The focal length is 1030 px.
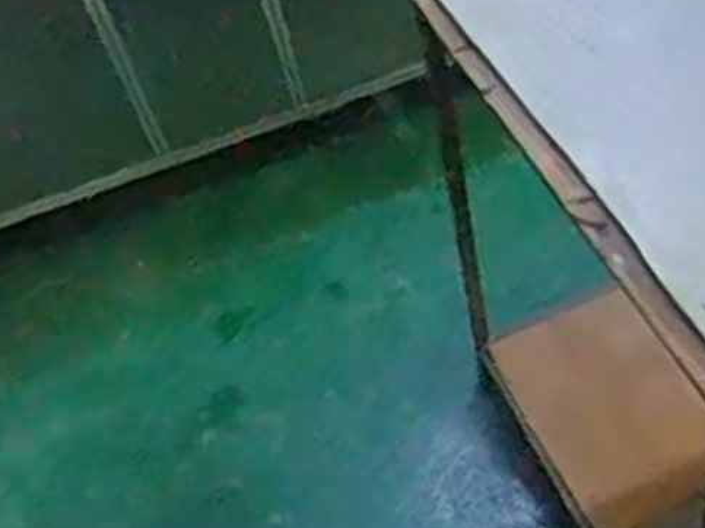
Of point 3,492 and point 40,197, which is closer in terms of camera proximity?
point 3,492

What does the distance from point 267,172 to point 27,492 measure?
2.360ft

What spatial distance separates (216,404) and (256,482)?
0.171 metres

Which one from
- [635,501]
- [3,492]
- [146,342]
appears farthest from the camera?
[146,342]

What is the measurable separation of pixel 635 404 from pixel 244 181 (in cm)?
85.3

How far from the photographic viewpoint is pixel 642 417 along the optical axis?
169.1 centimetres

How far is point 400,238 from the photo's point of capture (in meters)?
1.864

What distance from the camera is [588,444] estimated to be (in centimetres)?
169.2

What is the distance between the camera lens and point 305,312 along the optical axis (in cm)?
195.6

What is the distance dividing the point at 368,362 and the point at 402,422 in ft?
0.441

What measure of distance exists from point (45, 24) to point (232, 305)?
24.24 inches

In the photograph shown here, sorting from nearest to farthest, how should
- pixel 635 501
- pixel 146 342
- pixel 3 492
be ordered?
pixel 635 501
pixel 3 492
pixel 146 342

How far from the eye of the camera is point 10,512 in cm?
176.8

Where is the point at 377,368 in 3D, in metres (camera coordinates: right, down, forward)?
(0.046, 0.187, 1.846)

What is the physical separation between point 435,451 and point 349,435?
0.505 ft

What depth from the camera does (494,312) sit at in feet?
5.919

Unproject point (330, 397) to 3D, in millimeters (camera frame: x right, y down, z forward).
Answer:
(-37, 238, 1845)

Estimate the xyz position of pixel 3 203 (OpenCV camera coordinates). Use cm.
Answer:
(-69.7, -11.9, 221.3)

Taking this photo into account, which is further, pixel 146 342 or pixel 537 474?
pixel 146 342

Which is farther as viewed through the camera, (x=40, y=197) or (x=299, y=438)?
(x=40, y=197)

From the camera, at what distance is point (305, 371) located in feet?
6.191

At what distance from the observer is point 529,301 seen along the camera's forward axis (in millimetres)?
1787

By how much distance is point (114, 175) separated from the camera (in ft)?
7.036
